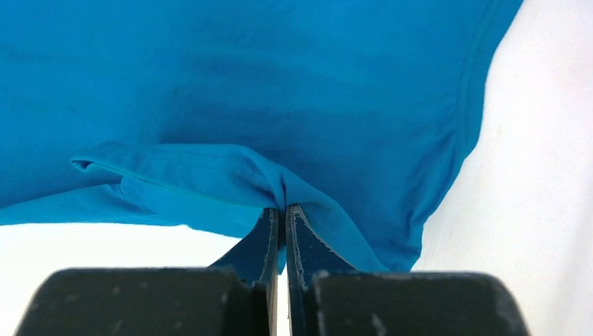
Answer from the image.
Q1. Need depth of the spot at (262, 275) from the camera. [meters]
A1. 0.071 meters

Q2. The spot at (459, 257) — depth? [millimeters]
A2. 272 millimeters

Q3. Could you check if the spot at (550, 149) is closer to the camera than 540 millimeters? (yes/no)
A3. yes

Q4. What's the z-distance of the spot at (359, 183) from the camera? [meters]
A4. 0.259 meters

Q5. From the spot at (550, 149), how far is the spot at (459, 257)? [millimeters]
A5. 116 millimeters

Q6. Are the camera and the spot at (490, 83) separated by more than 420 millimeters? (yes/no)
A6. no

